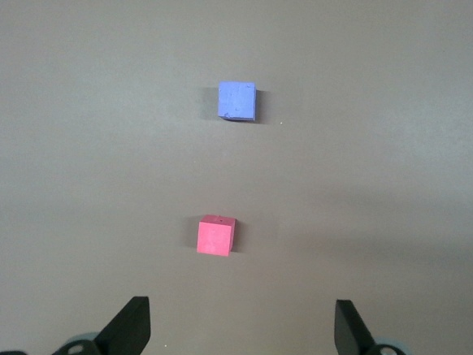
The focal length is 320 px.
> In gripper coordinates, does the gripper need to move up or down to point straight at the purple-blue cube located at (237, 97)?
up
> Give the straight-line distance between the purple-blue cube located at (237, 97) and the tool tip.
44.2 cm
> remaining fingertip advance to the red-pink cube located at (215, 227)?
41.0 cm
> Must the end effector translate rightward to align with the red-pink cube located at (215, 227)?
no
